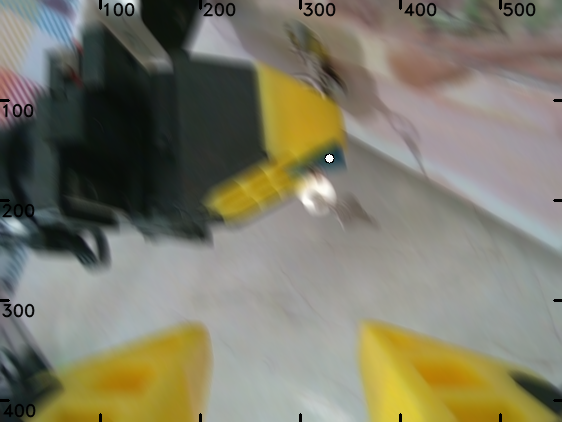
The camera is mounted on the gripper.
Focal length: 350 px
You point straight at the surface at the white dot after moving 1.9 cm right and 3.1 cm up.
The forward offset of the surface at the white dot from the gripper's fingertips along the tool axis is 6.6 cm.
